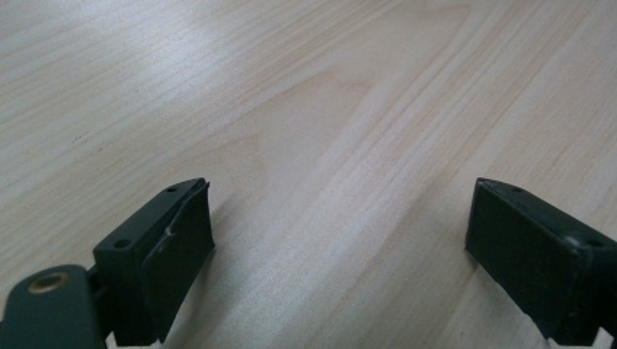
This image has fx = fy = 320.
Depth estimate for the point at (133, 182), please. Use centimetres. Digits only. 12.1
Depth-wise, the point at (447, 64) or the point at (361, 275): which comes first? point at (361, 275)
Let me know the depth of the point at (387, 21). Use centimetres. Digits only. 15.8
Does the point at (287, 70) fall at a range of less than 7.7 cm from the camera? Nope
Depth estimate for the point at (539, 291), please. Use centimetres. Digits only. 7.0
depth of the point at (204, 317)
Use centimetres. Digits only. 10.3
